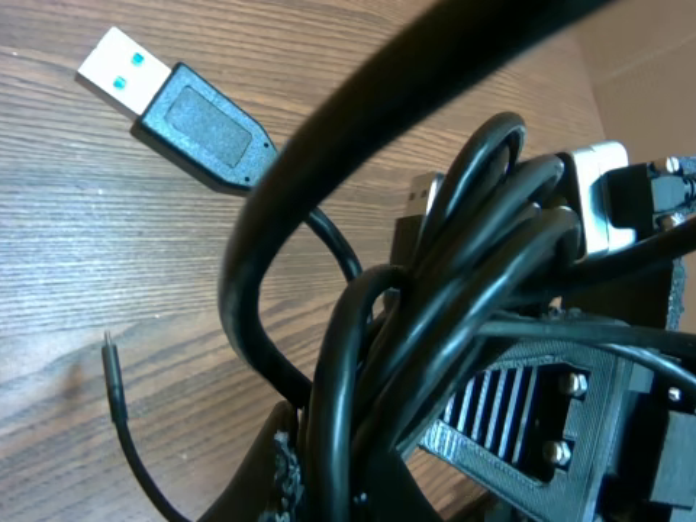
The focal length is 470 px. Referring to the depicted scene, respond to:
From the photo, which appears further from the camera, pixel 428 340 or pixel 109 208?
pixel 109 208

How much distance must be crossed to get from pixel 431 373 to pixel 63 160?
10.29 inches

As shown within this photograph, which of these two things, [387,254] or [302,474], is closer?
[302,474]

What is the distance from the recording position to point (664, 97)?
0.83 metres

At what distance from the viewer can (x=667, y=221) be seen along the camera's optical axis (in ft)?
0.54

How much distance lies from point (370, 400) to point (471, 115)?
1.818 feet

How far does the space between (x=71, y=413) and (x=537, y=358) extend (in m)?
0.23

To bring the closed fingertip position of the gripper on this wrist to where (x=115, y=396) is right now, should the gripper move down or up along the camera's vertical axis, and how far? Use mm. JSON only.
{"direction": "down", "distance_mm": 40}

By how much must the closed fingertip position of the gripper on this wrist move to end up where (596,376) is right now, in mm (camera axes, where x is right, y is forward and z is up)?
(76, 43, 0)

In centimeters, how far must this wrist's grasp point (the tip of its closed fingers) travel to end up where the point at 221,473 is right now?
22.3

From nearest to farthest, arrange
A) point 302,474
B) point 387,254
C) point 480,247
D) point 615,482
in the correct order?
point 302,474 < point 480,247 < point 615,482 < point 387,254

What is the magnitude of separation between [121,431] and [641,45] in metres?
1.01

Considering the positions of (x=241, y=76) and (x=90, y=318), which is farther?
(x=241, y=76)

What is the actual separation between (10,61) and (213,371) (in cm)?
21.2

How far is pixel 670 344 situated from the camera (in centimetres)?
12.5

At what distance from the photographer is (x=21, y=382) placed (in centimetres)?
22.7

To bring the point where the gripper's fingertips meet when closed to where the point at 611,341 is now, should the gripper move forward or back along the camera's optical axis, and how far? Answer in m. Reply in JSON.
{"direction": "forward", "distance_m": 0.028}

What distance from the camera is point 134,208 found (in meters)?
0.28

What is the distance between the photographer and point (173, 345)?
0.28m

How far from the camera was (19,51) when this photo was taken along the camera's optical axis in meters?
0.26

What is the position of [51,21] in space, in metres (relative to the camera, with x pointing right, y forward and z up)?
(-0.178, 0.275, 0.144)

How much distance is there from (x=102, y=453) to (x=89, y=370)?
0.04m

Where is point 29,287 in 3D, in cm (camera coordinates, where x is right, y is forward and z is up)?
(-16.5, 23.8, -1.4)

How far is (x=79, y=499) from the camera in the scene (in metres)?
0.23

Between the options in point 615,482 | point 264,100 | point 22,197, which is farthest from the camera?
point 264,100

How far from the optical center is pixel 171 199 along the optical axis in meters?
0.30

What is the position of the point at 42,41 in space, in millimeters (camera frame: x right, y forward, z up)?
(-179, 269, 129)
